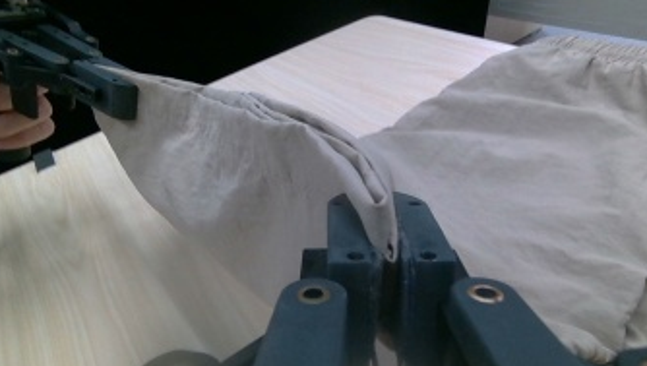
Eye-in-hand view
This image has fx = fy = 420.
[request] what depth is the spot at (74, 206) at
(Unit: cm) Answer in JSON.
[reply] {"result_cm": 41.8}
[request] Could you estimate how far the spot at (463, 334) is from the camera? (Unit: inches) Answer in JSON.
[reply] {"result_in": 2.5}
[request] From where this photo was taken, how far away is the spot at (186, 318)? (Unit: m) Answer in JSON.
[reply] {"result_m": 0.282}
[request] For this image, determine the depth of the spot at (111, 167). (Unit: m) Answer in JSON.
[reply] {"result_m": 0.465}
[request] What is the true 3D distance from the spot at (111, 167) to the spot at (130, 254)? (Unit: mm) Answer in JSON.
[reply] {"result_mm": 159}
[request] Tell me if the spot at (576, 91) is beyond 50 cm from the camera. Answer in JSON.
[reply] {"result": false}
